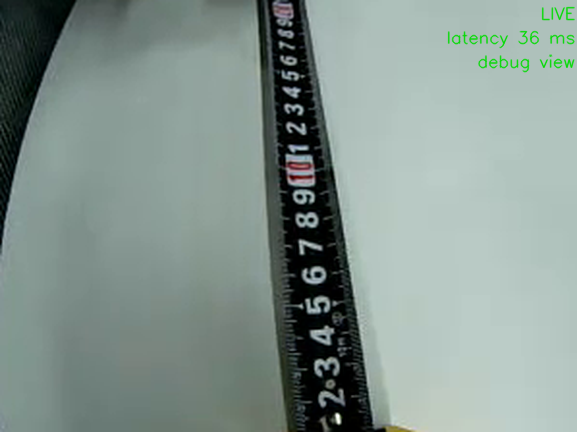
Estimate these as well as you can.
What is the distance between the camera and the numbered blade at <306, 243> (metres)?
0.130 m
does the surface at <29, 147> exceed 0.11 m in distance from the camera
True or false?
True
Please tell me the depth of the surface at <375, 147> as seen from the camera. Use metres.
0.162 m
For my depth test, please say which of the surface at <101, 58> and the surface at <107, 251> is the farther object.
The surface at <101, 58>
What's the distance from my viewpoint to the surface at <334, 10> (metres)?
0.198 m
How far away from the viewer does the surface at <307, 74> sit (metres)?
0.168 m
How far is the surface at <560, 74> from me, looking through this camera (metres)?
0.167 m
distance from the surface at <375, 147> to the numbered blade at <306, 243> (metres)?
0.057 m
